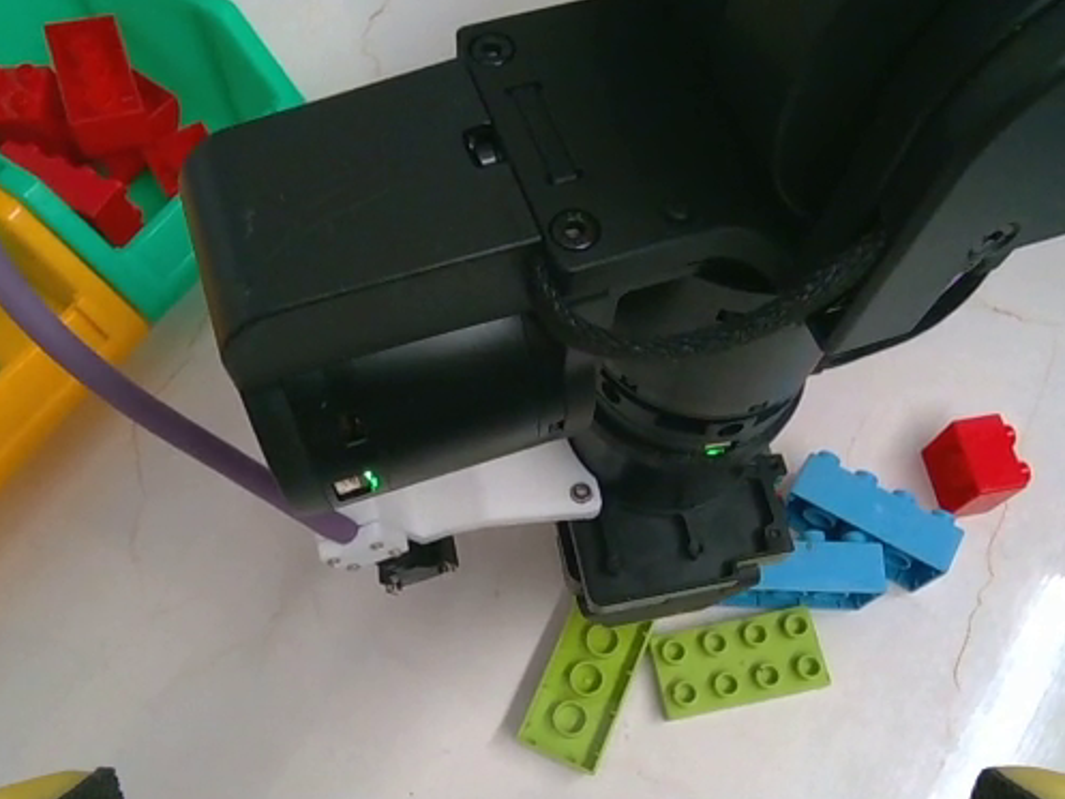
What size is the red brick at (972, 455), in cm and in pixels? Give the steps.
Actual size ≈ 3.8 cm
Opposite edges: (959, 421), (993, 509)
Size in pixels = √((993 - 959)² + (509 - 421)²) = 94 px
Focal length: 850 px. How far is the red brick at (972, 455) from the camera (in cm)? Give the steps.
Depth = focal length · actual size / size in pixels = 850 · 3.8 / 94 = 34.4 cm
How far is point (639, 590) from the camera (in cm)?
23.3
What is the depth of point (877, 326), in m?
0.128
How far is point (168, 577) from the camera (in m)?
0.348
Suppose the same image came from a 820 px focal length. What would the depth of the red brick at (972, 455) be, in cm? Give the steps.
Depth = focal length · actual size / size in pixels = 820 · 3.8 / 94 = 33.1 cm
